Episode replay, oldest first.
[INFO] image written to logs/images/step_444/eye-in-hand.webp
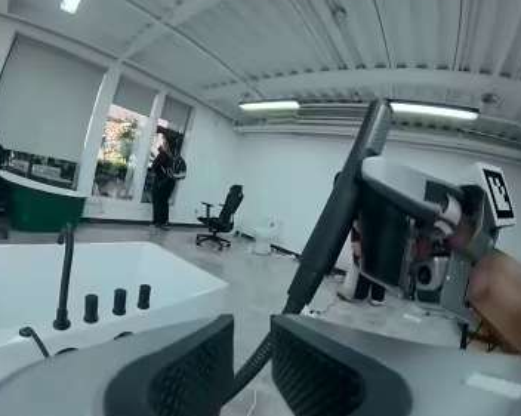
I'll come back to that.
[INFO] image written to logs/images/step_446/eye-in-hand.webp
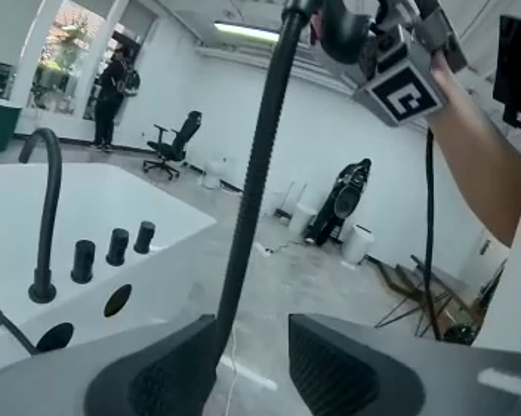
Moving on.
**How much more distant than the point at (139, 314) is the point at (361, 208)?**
Depth difference is 315 centimeters.

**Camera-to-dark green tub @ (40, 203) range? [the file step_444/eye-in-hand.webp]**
About 196 centimeters.

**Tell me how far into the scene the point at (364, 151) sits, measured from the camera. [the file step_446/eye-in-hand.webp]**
It's 366 centimeters away.

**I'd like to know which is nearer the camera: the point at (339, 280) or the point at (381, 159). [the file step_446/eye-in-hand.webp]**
the point at (339, 280)

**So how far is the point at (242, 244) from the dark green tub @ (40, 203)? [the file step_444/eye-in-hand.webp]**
Just about 339 centimeters.

